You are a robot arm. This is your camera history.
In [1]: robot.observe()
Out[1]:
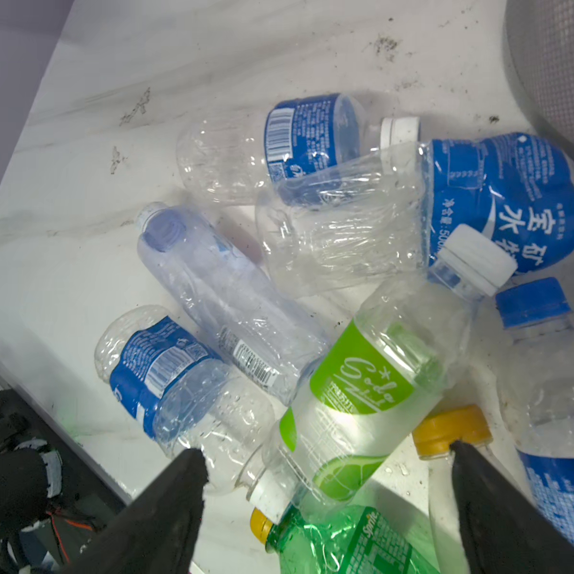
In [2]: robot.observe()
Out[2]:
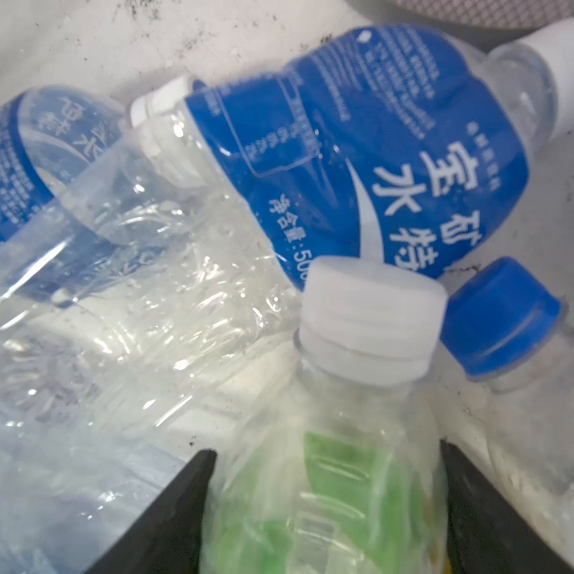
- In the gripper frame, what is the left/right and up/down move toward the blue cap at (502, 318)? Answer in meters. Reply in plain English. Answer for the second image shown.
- Depth aside, aligning with the blue cap at (502, 318) needs a move of 0.045 m to the right and 0.043 m up.
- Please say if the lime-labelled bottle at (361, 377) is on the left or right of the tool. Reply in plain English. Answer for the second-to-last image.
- Horizontally, the lime-labelled bottle at (361, 377) is offset from the gripper to the right.
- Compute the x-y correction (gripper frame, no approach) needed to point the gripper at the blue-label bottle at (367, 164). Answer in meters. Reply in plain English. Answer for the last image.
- Lining the jaws up with the blue-label bottle at (367, 164) requires a translation of 0.011 m to the right and 0.076 m up.
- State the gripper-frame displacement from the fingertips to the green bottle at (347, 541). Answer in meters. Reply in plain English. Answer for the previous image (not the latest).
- The fingertips will meet the green bottle at (347, 541) after a gripper-frame move of 0.014 m to the right, 0.120 m down and 0.038 m forward.
